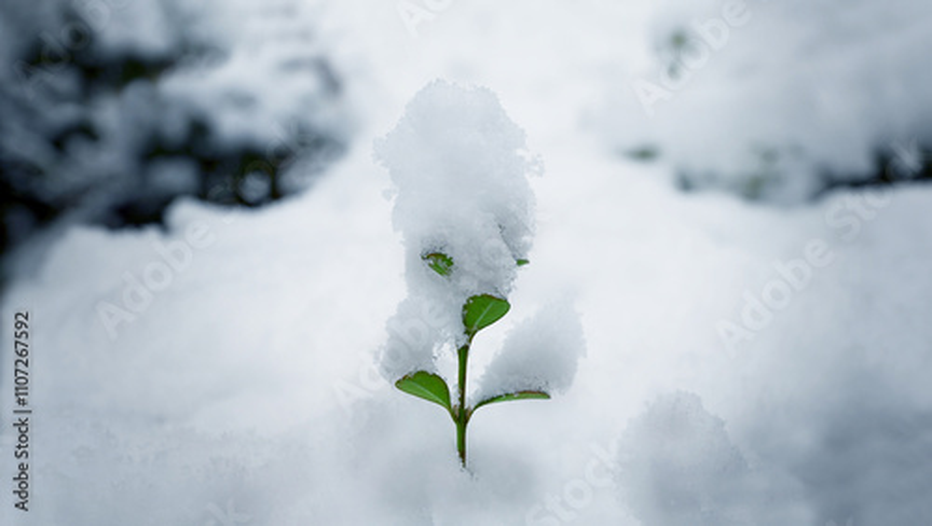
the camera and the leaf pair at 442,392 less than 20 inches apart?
Yes

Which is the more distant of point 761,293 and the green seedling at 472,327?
Point 761,293 is the more distant one.

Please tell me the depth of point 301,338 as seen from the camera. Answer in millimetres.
312 millimetres from the camera.

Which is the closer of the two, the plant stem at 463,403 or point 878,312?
The plant stem at 463,403, I think.

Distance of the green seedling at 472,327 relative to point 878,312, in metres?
About 0.174 metres.

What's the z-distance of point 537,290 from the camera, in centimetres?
32.7 centimetres from the camera.

